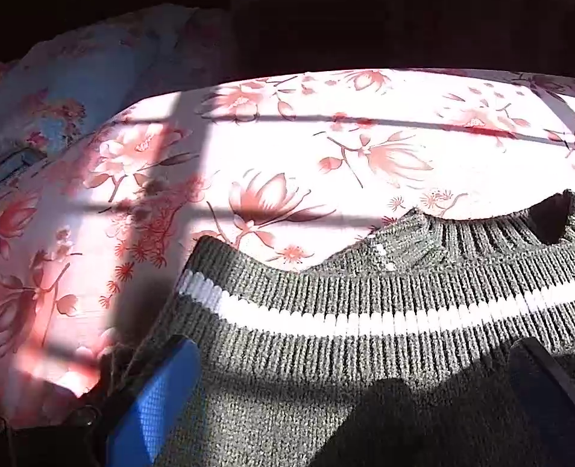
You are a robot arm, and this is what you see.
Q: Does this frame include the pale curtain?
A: no
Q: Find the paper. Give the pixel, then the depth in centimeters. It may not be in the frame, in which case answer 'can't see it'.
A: can't see it
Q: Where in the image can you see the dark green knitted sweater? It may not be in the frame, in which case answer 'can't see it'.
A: [416, 411]
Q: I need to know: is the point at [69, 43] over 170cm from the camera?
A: no
